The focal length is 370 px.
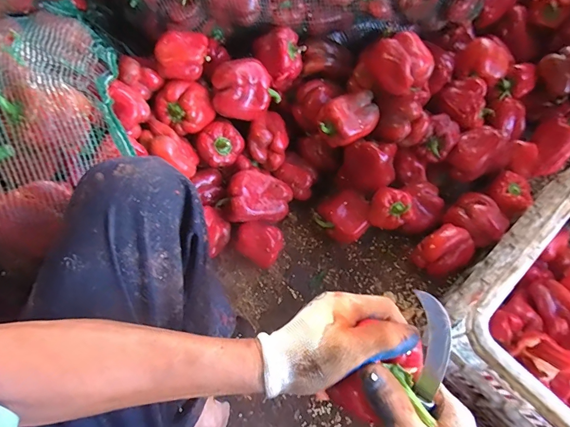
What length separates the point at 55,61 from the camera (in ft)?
1.70

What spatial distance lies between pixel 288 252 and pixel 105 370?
1.662ft

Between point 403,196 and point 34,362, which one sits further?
point 403,196

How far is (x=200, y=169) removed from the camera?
720mm

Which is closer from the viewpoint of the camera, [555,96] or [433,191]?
[433,191]

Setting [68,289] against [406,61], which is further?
[406,61]

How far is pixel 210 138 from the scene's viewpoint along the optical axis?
69.8 centimetres

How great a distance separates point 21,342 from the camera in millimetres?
275

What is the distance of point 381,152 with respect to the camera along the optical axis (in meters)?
0.69

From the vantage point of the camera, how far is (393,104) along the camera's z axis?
725 mm

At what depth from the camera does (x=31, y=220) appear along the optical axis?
43.7 cm

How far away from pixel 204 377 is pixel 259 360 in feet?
0.15

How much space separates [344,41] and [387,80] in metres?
0.22

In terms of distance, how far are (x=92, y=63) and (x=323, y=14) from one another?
0.44 metres

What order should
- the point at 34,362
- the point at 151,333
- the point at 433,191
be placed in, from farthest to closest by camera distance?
the point at 433,191, the point at 151,333, the point at 34,362

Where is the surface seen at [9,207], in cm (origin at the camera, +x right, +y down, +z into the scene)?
(-32.1, -0.6, 42.9)

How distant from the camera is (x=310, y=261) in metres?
0.76

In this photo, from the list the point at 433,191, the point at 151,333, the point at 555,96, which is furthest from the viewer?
the point at 555,96

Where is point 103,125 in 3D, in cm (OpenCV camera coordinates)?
(-24.3, -11.8, 50.0)

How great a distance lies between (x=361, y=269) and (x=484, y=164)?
304 millimetres

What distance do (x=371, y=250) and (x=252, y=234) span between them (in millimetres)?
246

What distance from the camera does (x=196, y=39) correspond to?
660mm

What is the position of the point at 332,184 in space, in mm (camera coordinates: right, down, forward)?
(102, -62, 823)
